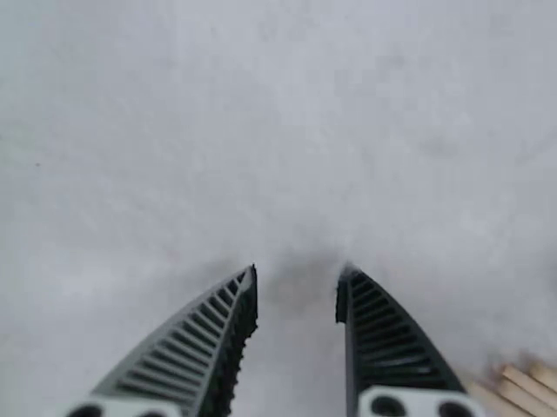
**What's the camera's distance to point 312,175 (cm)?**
Approximately 11.5 cm

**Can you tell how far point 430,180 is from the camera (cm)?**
Approximately 11.6 cm

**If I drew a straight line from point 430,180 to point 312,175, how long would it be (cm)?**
Approximately 3.4 cm

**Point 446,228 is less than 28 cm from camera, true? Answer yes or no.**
Yes

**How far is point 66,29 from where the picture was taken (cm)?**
Approximately 10.3 cm

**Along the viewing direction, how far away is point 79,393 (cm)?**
Approximately 13.0 cm

